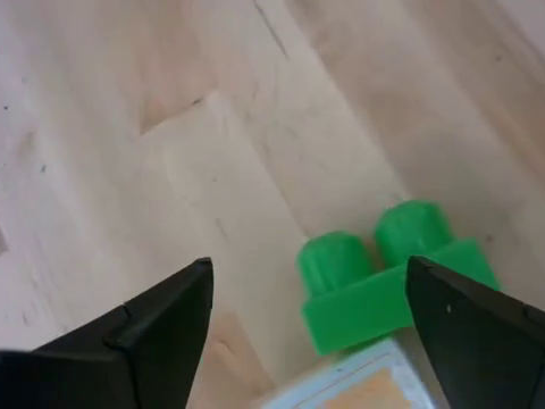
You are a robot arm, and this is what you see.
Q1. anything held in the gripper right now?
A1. nothing clearly held, fingers are open

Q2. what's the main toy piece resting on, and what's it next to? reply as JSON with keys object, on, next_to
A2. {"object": "green two-stud brick", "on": "wooden surface", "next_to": "pale object with a tan patch"}

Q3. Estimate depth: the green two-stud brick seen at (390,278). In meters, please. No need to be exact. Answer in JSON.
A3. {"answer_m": 0.12}

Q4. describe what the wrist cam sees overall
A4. A light wooden surface with visible grain, seams and small dark marks. A green toy brick with two round studs sits toward the lower right, beside a partly visible pale object with a tan patch. Two black gripper fingers come in from the bottom corners, spread apart.

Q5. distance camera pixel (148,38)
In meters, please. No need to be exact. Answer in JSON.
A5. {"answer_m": 0.18}

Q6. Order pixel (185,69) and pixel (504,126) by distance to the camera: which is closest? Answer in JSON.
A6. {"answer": "pixel (504,126)"}

